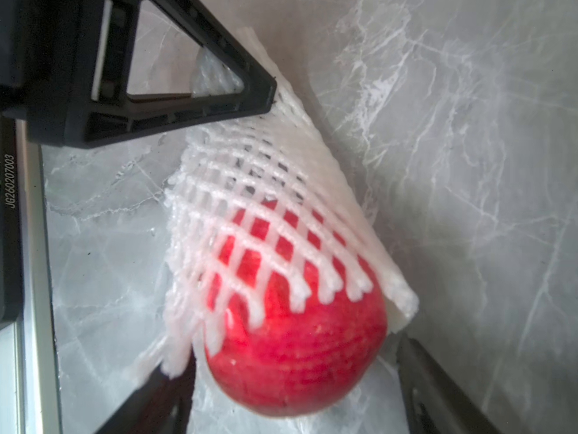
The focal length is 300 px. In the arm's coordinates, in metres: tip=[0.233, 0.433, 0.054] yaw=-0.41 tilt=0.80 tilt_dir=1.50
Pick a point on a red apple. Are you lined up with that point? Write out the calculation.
Red apple: at (295, 364)
Where the gripper would land if lowered straight down: (299, 356)
Offset right in the image: about 0.005 m
Offset up in the image: about 0.001 m
Image right, in the arm's axes = (cos(yaw), sin(yaw)) = (cos(-0.41), sin(-0.41)) = (0.917, -0.399)
Image up, in the arm's axes = (-sin(yaw), cos(yaw)) = (0.399, 0.917)
Move = offset right * image right + offset up * image up = 0.005 * (0.917, -0.399) + 0.001 * (0.399, 0.917) = (0.005, -0.001) m
New position = tip + move = (0.233, 0.433) + (0.005, -0.001) = (0.238, 0.432) m
Length of the move = sqrt(0.005^2 + (-0.001)^2) = 0.005 m
Lined up (within 0.02 m)? 0.005 < 0.02, so yes
